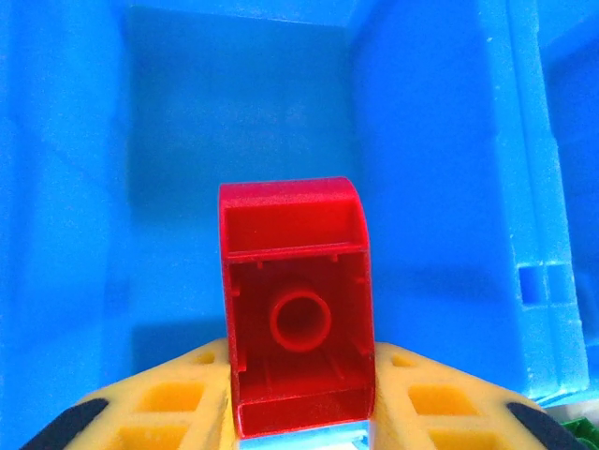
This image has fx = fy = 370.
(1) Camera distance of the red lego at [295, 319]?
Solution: 0.092 m
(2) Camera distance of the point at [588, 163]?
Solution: 0.238 m
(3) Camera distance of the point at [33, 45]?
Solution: 0.096 m
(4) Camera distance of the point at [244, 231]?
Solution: 0.079 m
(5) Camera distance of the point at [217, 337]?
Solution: 0.191 m
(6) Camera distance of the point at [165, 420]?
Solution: 0.058 m
